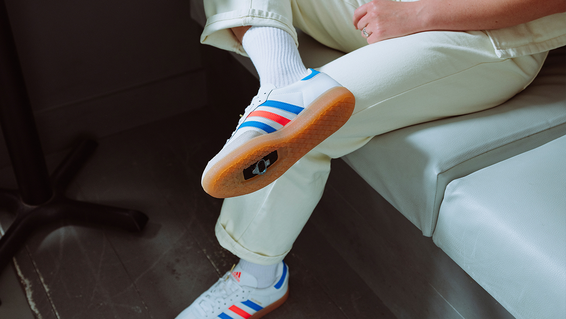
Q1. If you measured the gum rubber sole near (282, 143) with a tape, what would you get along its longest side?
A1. 9.8 inches

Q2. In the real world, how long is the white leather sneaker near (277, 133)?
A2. 9.7 inches

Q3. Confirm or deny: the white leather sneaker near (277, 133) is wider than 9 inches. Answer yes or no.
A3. No

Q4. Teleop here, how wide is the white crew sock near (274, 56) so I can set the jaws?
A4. 3.0 inches

